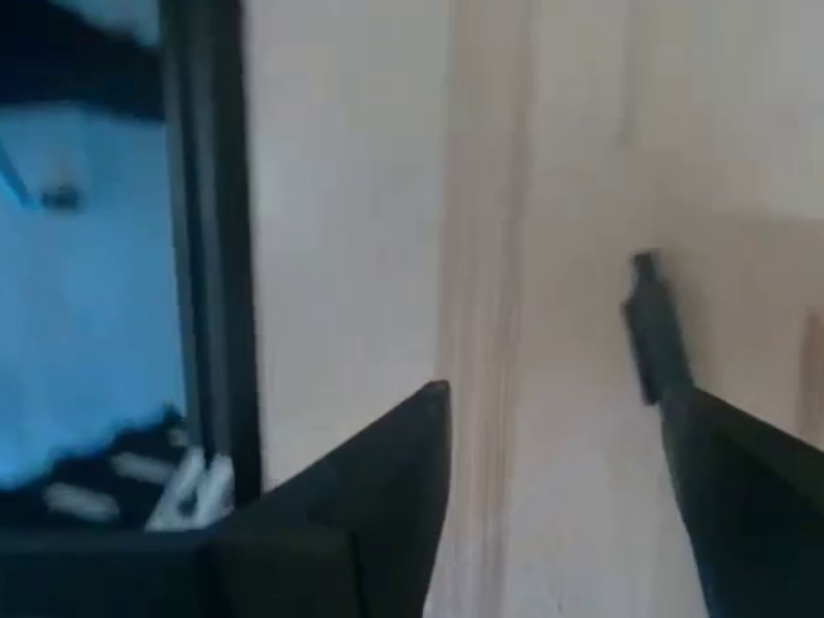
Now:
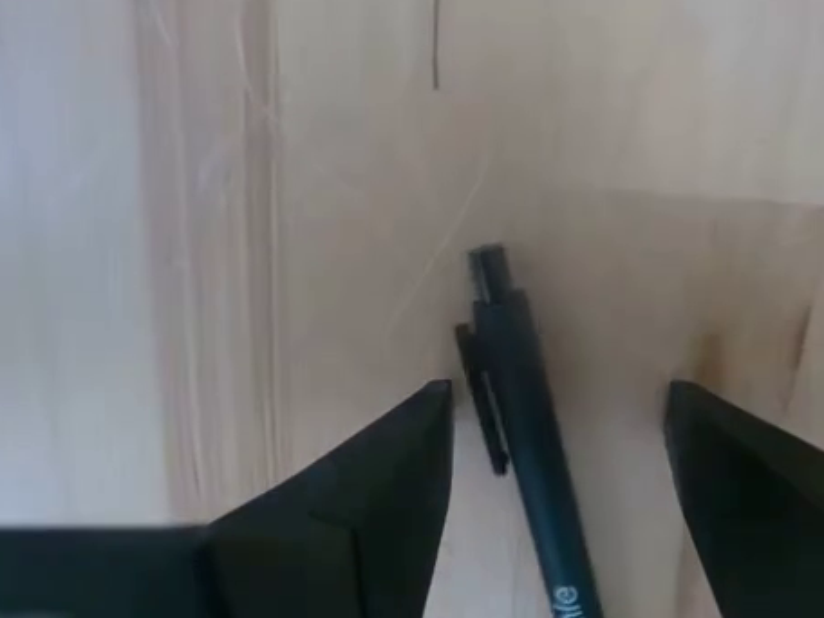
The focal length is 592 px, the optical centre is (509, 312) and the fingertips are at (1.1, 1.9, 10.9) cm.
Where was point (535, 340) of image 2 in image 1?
[680, 312]
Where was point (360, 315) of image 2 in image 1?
[567, 297]
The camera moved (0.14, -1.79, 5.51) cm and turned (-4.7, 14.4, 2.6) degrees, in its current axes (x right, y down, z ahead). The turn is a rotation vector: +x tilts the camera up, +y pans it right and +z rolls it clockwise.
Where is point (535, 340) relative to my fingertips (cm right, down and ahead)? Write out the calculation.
Match in image 1: (680, 312)
Lens distortion: small
With the camera's turn undone = (680, 312) rotated by (4.7, -14.4, -2.6) degrees = (526, 260)
Shift in y = 260 - 340 = -80 px
Pixels from centre = 260 - 312 = -52 px
Depth = (focal length * move down - pixels from centre * move ahead) / shift = (592 * (-1.79) - (-52) * 5.51) / (-80) = (-1059.68 - (-286.52)) / (-80) = -773.16 / (-80) = 9.7 cm
Right of the camera = (x - centre x) * depth / focal length = (535 - 509) * 9.7 / 592 = 0.4 cm
Down from the camera = (y - centre y) * depth / focal length = (340 - 312) * 9.7 / 592 = 0.5 cm
Offset = (right, down, depth) - fingertips = (0.4, 0.5, 9.7) - (1.1, 1.9, 10.9) = (-0.7, -1.4, -1.2) cm
Would the fingertips close on that exact spot? maybe
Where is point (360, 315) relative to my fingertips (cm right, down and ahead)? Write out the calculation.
Match in image 1: (567, 297)
Lens distortion: small
With the camera's turn undone = (567, 297) rotated by (4.7, -14.4, -2.6) degrees = (415, 248)
Shift in y = 248 - 315 = -67 px
Pixels from centre = 248 - 312 = -64 px
Depth = (focal length * move down - pixels from centre * move ahead) / shift = (592 * (-1.79) - (-64) * 5.51) / (-67) = (-1059.68 - (-352.64)) / (-67) = -707.04 / (-67) = 10.6 cm
Right of the camera = (x - centre x) * depth / focal length = (360 - 509) * 10.6 / 592 = -2.7 cm
Down from the camera = (y - centre y) * depth / focal length = (315 - 312) * 10.6 / 592 = 0.1 cm
Offset = (right, down, depth) - fingertips = (-2.7, 0.1, 10.6) - (1.1, 1.9, 10.9) = (-3.8, -1.8, -0.3) cm
Would the fingertips close on that exact spot? maybe
